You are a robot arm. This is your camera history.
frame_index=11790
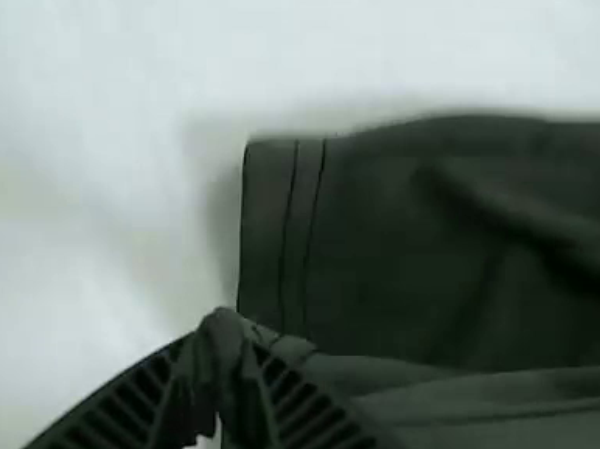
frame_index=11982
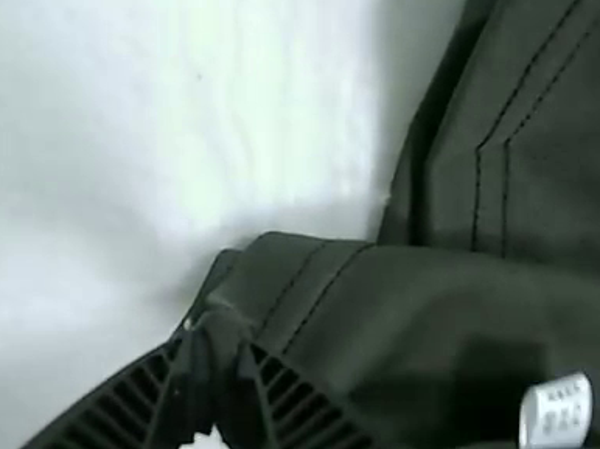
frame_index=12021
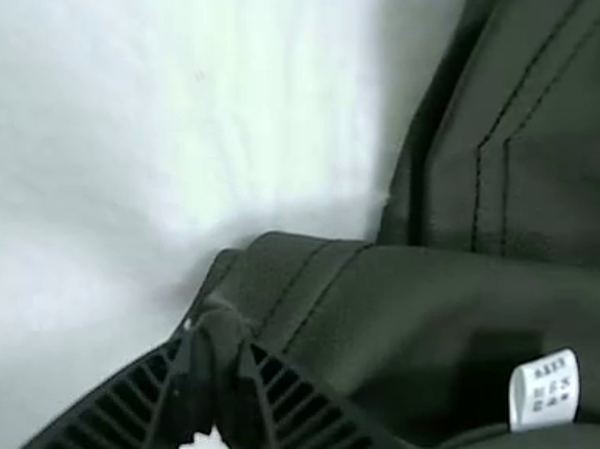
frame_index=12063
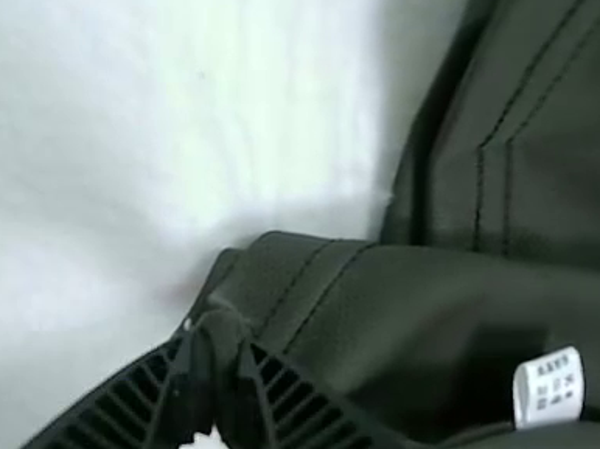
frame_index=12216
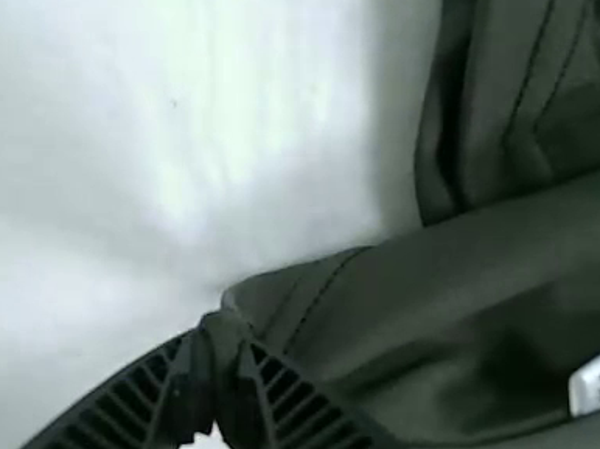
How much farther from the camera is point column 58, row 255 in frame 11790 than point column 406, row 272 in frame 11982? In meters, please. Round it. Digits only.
0.05
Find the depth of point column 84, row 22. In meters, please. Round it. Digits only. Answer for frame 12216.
0.13
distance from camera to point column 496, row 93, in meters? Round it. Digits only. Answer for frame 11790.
0.18
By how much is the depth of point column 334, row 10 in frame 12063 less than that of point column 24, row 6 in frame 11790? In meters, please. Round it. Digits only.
0.05
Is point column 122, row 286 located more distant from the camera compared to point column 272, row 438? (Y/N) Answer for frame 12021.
Y
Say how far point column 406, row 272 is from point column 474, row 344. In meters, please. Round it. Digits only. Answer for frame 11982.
0.02
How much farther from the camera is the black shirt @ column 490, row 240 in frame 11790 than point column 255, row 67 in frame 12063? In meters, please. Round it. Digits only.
0.05
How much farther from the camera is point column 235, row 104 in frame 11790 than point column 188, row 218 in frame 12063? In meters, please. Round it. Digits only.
0.04
